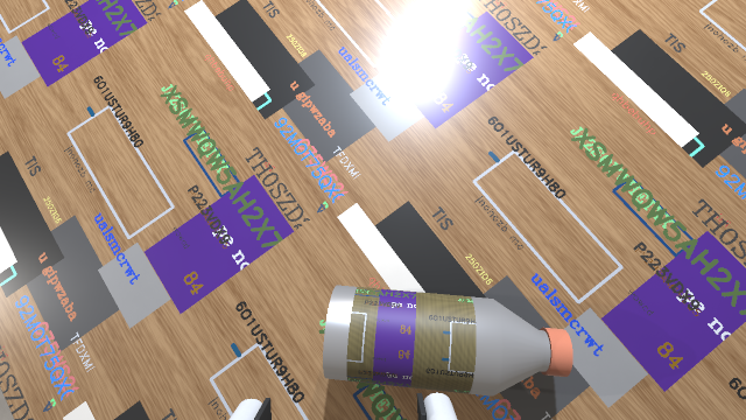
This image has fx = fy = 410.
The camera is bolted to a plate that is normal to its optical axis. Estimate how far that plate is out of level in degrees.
15 deg
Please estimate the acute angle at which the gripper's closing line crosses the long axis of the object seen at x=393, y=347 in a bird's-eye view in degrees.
7 deg
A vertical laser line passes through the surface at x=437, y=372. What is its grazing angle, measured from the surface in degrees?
56 deg
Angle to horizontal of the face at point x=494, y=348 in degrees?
1 deg
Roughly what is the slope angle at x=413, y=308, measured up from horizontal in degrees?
39 deg
